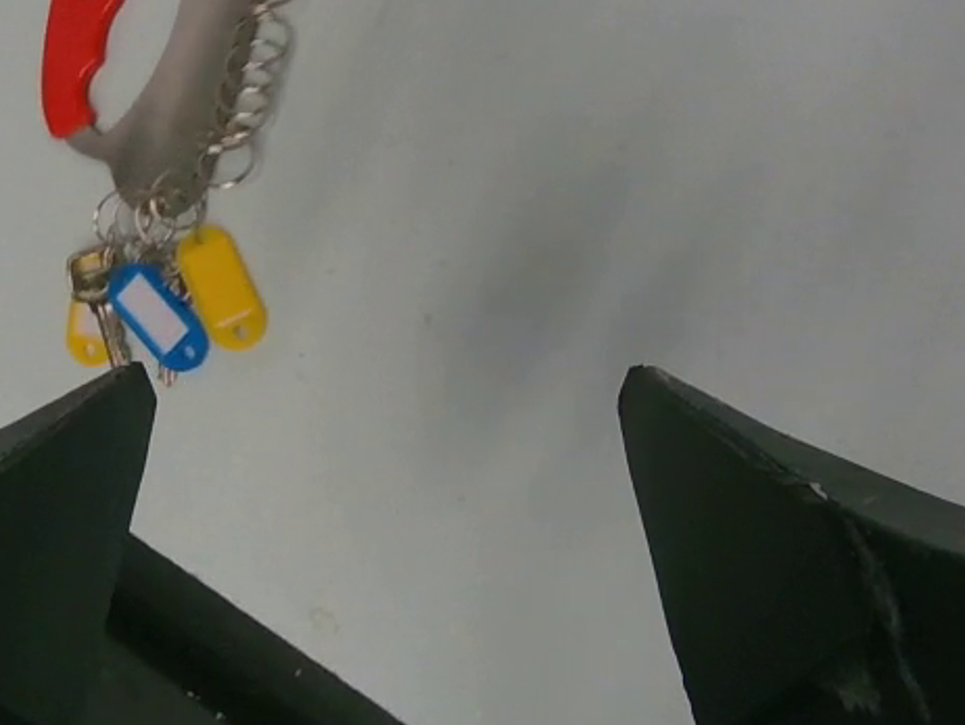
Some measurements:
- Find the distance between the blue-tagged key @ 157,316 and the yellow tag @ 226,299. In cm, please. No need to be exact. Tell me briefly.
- The distance separating the blue-tagged key @ 157,316 and the yellow tag @ 226,299 is roughly 3 centimeters.
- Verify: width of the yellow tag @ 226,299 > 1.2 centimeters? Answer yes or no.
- yes
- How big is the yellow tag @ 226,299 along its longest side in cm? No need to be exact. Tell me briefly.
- Along its longest axis, the yellow tag @ 226,299 measures 5 centimeters.
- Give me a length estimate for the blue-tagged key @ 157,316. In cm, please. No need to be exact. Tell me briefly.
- The overall length of the blue-tagged key @ 157,316 works out to 5 centimeters.
